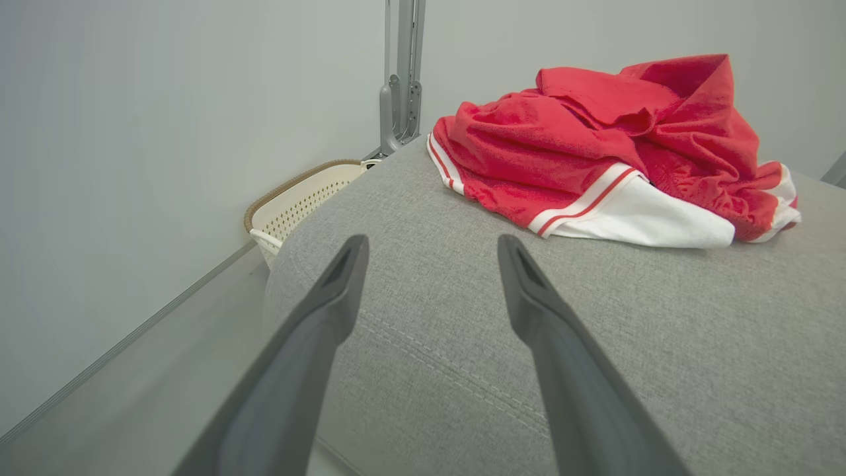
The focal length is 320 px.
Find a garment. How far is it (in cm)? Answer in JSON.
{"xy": [595, 145], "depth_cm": 23.4}
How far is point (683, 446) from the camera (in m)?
0.159
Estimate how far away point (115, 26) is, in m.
0.331
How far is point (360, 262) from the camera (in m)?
0.094
